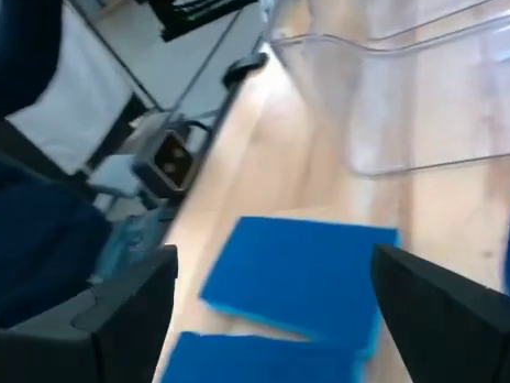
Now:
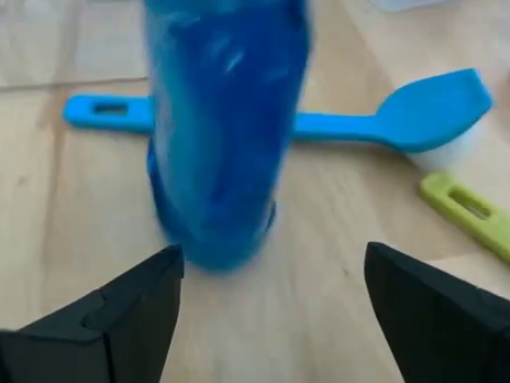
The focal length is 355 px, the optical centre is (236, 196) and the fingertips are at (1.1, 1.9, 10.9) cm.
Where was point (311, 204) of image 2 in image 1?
out of view
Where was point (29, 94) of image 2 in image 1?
[468, 166]
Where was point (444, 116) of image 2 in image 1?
out of view
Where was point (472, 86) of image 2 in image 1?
out of view
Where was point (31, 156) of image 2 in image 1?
[489, 229]
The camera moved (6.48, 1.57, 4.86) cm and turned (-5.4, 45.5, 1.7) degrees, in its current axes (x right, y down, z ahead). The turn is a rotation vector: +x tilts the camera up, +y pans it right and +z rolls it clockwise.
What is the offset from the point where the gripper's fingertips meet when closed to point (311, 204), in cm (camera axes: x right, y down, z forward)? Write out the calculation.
Match in image 1: out of view, so can't triangulate
Depth ≈ 17.0 cm
Right of the camera = (x - centre x) · depth / focal length = (311 - 236) · 17.0 / 355 = 3.6 cm
Down from the camera = (y - centre y) · depth / focal length = (204 - 196) · 17.0 / 355 = 0.4 cm
From the fingertips = (right, down, depth) - fingertips = (3.6, 0.4, 17.0) - (1.1, 1.9, 10.9) = (2.5, -1.5, 6.1) cm
Would the fingertips close on that exact spot? no
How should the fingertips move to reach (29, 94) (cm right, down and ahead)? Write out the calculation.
Match in image 1: (468, 166)
Lens distortion: small
With the camera's turn undone = (468, 166) rotated by (5.4, -45.5, -1.7) degrees = (158, 135)
Parallax in x = 158 - 29 = 129 px
Pixels from centre = 158 - 236 = -78 px
Depth = (focal length · move right - pixels from centre · move ahead) / parallax = (355 · 6.48 - (-78) · 4.86) / 129 = (2300.4 - (-379.08)) / 129 = 2679.48 / 129 = 20.8 cm
Right of the camera ≈ -12.3 cm
Down from the camera ≈ -6.1 cm
From the fingertips = (right, down, depth) - fingertips = (-12.3, -6.1, 20.8) - (1.1, 1.9, 10.9) = (-13.4, -8.0, 9.9) cm
Would the fingertips close on that exact spot? no
